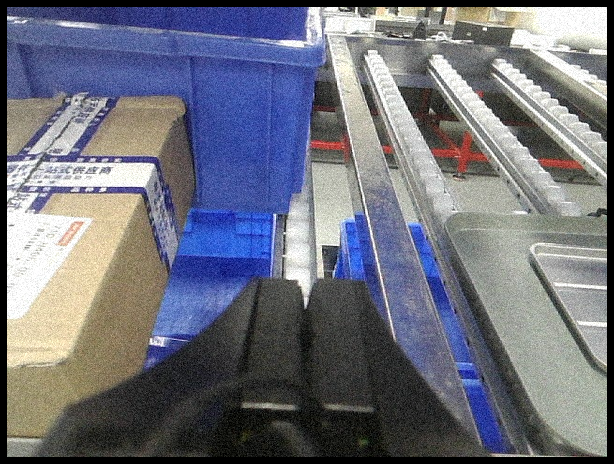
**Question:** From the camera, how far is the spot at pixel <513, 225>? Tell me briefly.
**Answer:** That's 44.8 cm.

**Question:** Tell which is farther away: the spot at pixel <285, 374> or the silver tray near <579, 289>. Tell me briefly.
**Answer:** Probably the silver tray near <579, 289>.

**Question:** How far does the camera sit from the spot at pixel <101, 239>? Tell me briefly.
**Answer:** 25.1 cm, roughly.

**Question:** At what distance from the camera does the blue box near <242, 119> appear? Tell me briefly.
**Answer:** I'd say 39.7 cm.

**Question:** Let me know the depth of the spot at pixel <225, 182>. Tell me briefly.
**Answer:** Somewhere near 43.7 cm.

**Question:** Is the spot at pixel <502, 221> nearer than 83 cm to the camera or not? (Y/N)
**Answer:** Y

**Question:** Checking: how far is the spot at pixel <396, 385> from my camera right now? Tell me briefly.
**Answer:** 7.8 cm from the camera.

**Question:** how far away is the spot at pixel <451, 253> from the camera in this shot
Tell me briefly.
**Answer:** Depth: 42.5 cm.

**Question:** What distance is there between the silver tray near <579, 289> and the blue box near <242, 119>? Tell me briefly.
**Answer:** approx 31.2 cm

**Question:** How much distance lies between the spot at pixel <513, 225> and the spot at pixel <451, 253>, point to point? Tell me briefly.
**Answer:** roughly 7.5 cm

